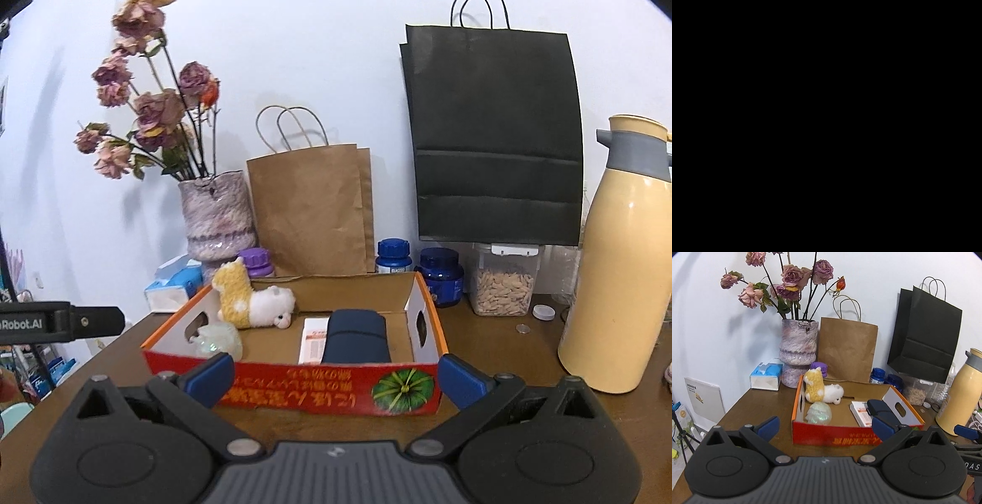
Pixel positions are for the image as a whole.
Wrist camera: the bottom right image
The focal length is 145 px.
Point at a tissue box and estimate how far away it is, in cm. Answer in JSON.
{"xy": [767, 377], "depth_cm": 45.0}
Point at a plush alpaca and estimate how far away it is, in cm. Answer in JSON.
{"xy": [821, 388], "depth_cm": 41.9}
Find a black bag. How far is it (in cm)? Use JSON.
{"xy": [924, 339], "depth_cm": 40.5}
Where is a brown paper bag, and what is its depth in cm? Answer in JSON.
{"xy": [846, 351], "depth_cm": 48.1}
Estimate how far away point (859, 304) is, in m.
0.477
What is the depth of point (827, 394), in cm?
42.5
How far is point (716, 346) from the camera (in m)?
0.575
